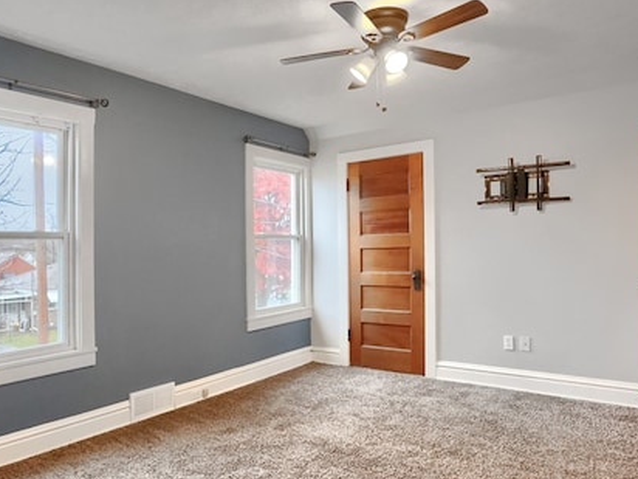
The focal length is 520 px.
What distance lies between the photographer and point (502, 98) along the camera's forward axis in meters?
4.41

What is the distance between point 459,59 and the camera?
2890 mm

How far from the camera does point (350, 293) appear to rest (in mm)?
5208

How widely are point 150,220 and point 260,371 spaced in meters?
1.81

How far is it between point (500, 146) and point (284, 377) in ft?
8.93

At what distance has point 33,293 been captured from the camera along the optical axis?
115 inches

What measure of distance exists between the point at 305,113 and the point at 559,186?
216cm

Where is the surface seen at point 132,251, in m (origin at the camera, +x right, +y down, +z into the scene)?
(-1.28, 0.08, 3.42)

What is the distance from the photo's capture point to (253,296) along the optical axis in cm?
459

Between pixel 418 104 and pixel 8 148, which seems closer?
pixel 8 148

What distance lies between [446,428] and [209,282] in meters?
2.01

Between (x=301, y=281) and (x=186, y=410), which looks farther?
(x=301, y=281)

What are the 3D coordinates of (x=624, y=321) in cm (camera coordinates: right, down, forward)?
(219, 60, 408)

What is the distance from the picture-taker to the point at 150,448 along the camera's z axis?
2942 millimetres

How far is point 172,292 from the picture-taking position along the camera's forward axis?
373 centimetres

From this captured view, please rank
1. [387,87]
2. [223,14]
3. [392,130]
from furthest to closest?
1. [392,130]
2. [387,87]
3. [223,14]

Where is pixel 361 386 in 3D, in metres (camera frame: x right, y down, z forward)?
(0.34, 1.24, 4.43)

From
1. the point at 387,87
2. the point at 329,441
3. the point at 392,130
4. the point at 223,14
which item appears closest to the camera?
the point at 223,14

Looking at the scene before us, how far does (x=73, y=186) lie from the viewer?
10.1 feet

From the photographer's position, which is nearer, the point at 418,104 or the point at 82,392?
the point at 82,392

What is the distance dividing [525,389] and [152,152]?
3457 millimetres

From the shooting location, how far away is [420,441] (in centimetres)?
322

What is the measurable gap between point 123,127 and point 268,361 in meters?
2.46
